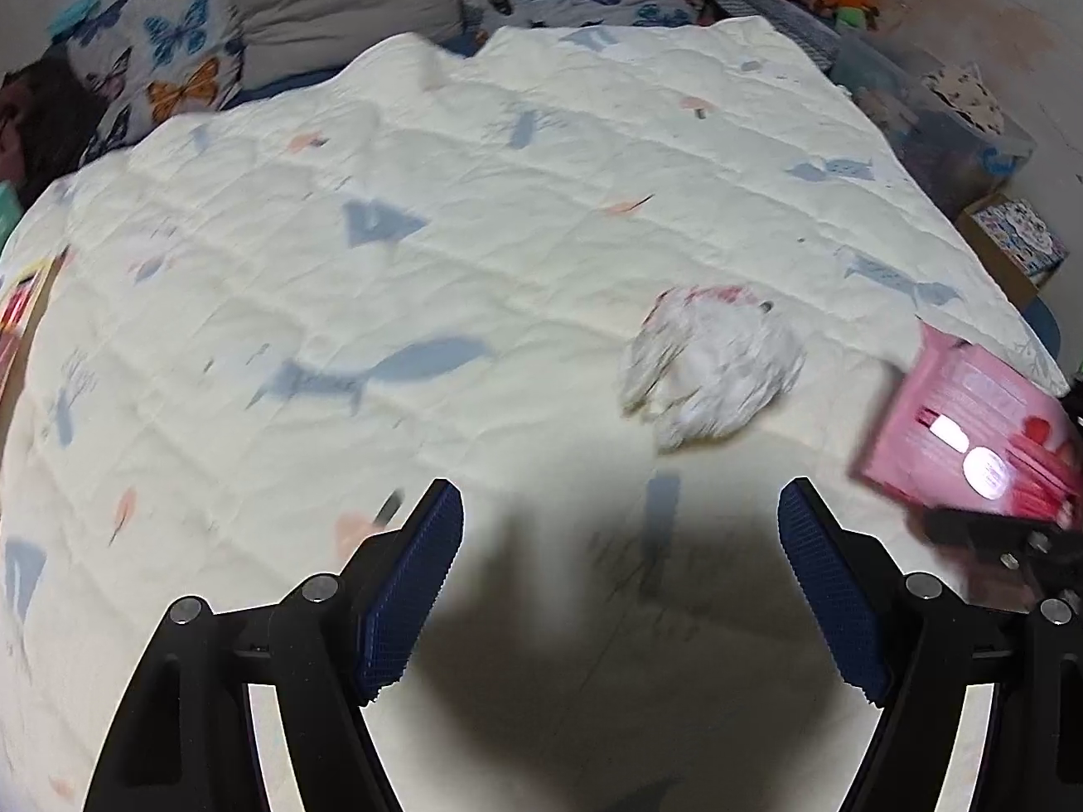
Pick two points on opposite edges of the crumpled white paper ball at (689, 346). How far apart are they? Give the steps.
Physical size ~ 5.1 cm
Edge pixels: (652, 306), (755, 416)
Size in pixels = sqrt((755 - 652)**2 + (416 - 306)**2) = 151 px
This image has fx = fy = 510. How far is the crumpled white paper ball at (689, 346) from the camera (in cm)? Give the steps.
Distance from the camera = focal length * physical size / size in pixels = 510 * 5.1 / 151 = 17.2 cm
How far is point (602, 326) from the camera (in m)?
0.21
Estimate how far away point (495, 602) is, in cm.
14.5
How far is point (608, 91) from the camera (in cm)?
33.1
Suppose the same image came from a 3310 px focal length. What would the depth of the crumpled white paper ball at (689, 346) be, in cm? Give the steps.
Distance from the camera = focal length * physical size / size in pixels = 3310 * 5.1 / 151 = 111.8 cm
